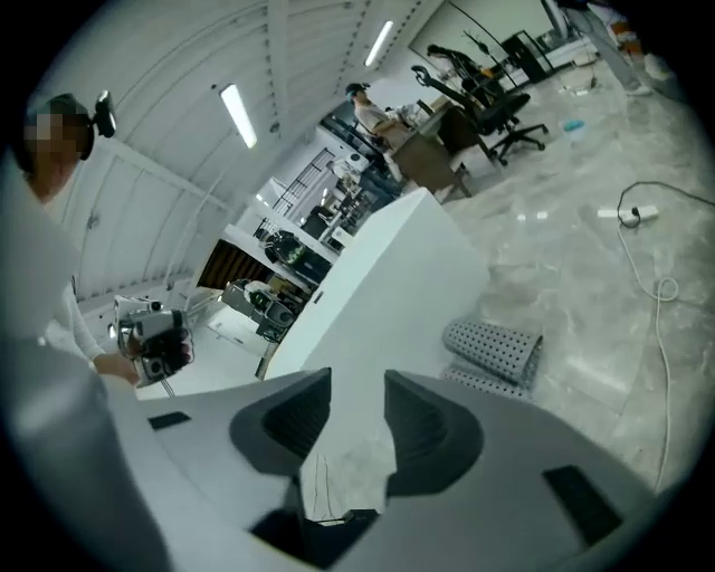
1. How far off is the mat at (x=494, y=349) from whoever took this picture? Roughly is fine.
About 49 cm.
2. How far off is the spot at (x=473, y=223) from whoever took this picture? Roughly is fine.
About 107 cm.
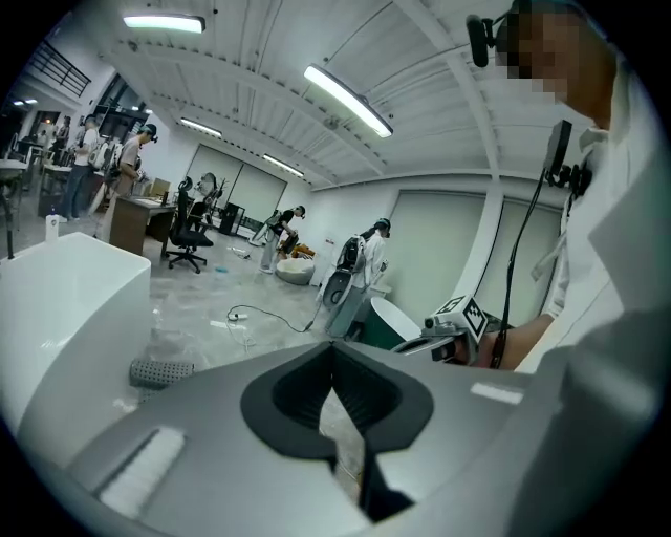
3. How far off is the spot at (x=209, y=165) from whoever took this picture? Roughly is fine.
About 390 cm.
4. How far off is the spot at (x=451, y=150) from whoever took this picture? Roughly is fine.
About 156 cm.
